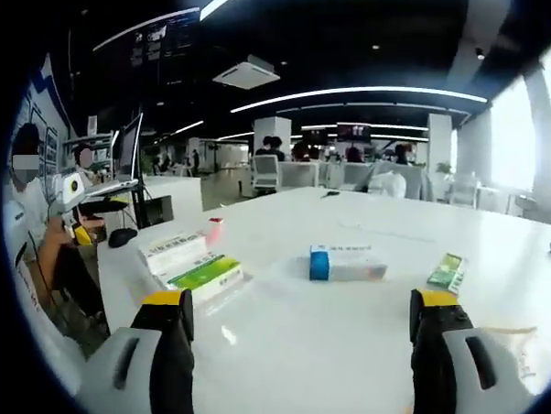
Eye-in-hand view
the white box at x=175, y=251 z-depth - 272 mm.
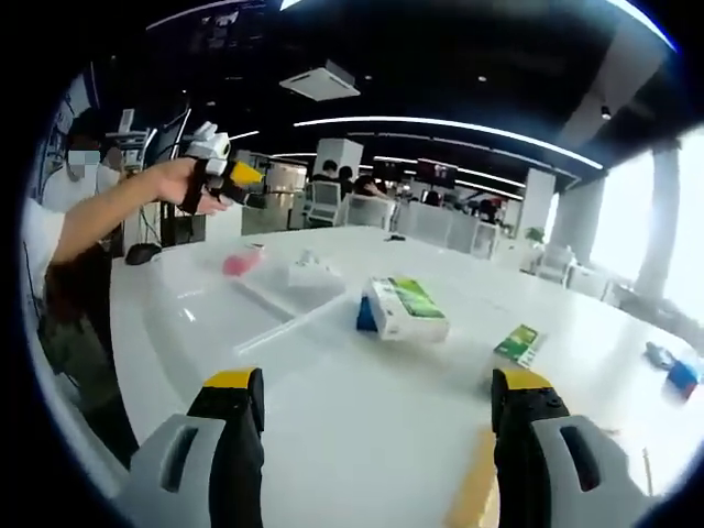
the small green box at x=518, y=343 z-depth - 232 mm.
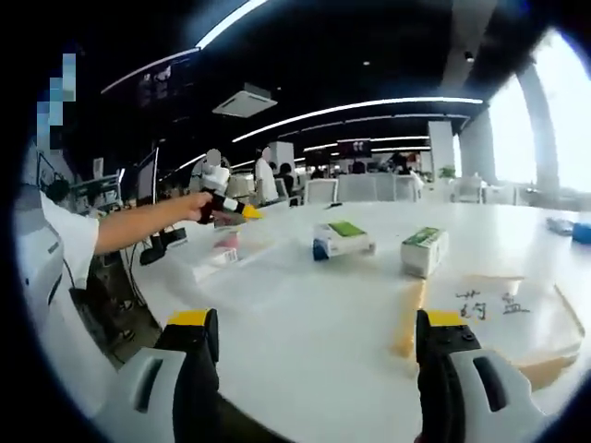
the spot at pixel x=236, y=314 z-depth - 231 mm.
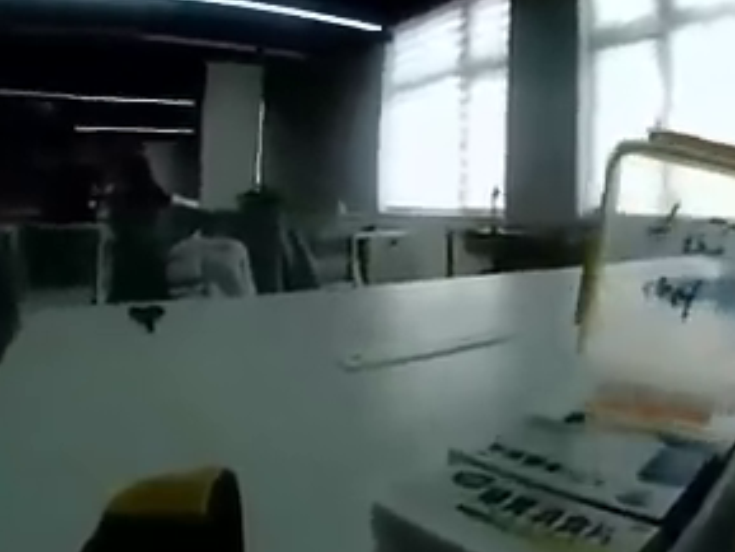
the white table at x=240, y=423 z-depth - 495 mm.
